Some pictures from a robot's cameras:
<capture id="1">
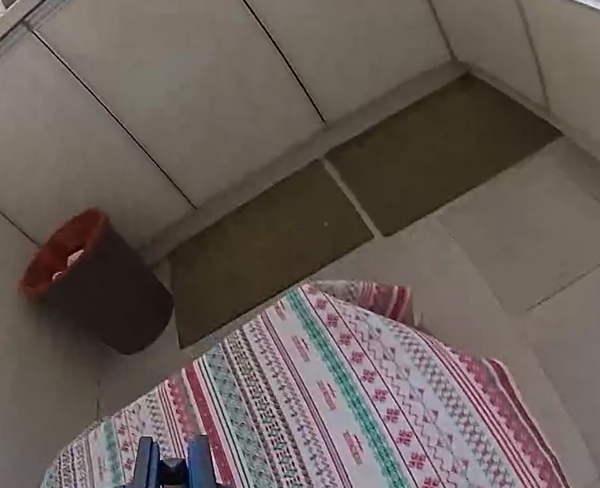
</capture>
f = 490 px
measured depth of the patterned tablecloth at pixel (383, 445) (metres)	0.437
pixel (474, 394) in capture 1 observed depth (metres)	0.432
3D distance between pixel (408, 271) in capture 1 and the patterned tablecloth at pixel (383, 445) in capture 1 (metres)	0.522
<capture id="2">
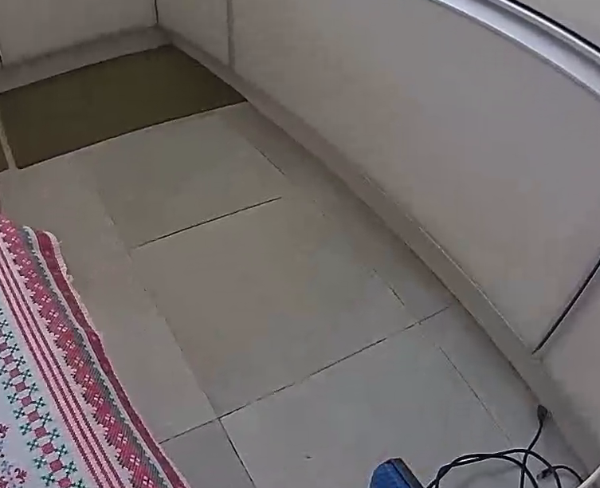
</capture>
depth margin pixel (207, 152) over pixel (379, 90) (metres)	0.252
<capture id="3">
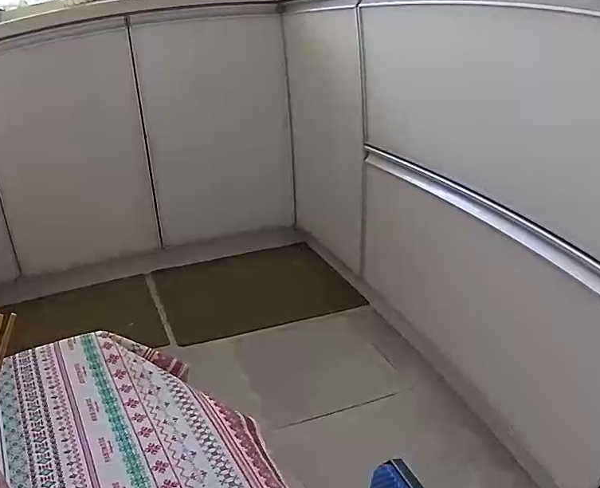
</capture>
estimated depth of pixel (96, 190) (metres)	1.201
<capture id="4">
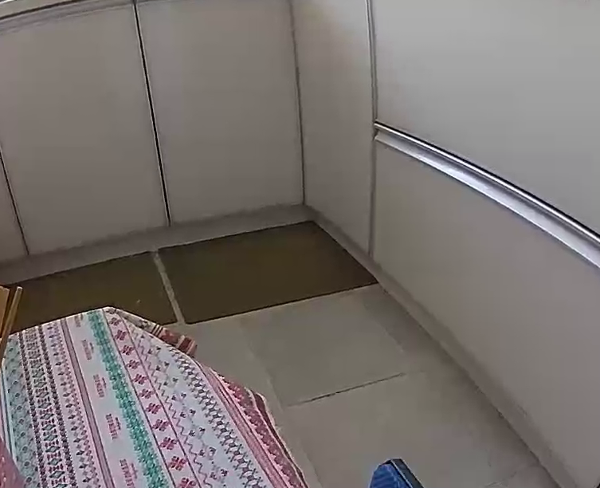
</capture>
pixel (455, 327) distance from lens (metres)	0.893
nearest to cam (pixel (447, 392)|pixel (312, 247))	pixel (447, 392)
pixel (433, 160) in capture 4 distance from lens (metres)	0.865
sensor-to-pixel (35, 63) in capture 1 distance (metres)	0.930
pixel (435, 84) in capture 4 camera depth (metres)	0.801
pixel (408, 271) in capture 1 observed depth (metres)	0.925
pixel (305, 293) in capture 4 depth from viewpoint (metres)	1.191
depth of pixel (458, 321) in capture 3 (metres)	0.847
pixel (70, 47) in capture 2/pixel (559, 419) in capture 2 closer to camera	pixel (559, 419) in capture 2
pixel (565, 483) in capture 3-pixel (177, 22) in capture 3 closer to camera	pixel (565, 483) in capture 3
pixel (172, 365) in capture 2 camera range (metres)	0.553
